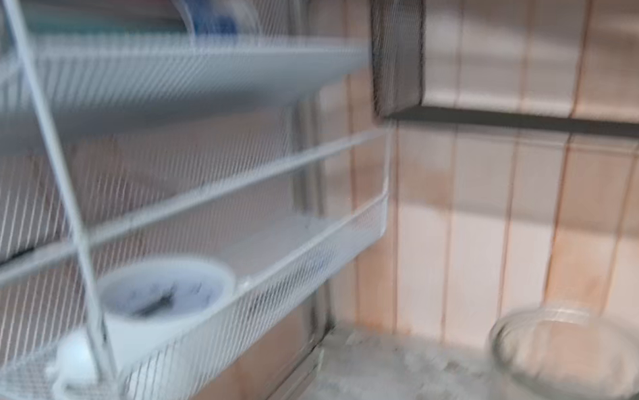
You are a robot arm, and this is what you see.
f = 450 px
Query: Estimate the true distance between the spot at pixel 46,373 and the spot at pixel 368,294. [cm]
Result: 36.8 centimetres
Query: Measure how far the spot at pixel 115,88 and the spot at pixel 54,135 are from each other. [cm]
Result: 8.0 centimetres
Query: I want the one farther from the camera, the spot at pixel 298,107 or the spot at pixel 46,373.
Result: the spot at pixel 298,107
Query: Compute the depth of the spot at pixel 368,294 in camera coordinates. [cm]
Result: 59.7 centimetres
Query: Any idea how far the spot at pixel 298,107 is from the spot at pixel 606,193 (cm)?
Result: 33.7 centimetres
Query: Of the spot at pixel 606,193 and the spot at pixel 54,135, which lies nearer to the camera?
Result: the spot at pixel 54,135
